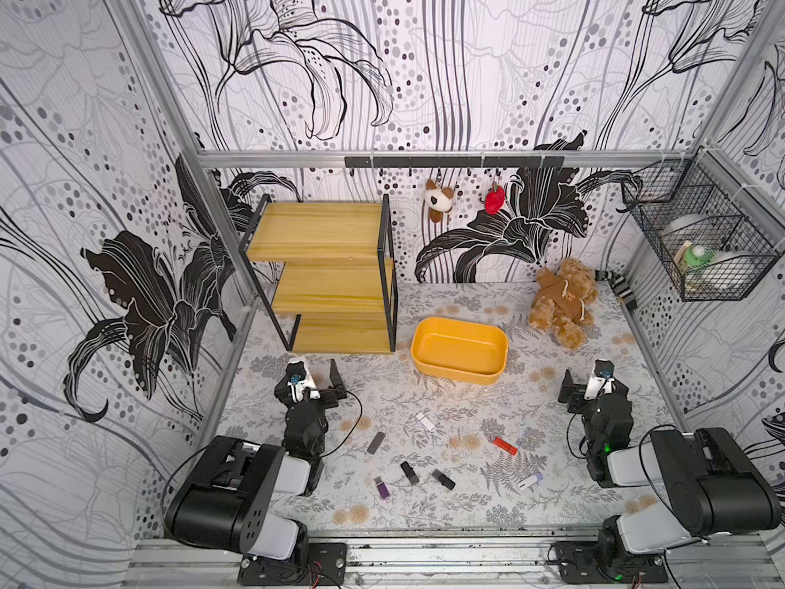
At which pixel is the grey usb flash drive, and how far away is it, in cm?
(378, 440), 92.2 cm
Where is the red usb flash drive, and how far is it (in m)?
(502, 443), 0.903 m
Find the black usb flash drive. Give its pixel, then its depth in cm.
(405, 467), 87.4 cm
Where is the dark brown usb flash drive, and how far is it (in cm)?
(436, 474), 86.3 cm
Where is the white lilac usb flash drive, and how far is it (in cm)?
(532, 480), 85.1 cm
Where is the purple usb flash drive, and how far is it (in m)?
(382, 487), 0.847 m
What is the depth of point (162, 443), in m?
0.86
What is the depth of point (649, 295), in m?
1.16
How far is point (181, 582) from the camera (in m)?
0.75
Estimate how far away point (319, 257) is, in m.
0.81
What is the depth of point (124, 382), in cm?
74.3
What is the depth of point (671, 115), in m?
0.89
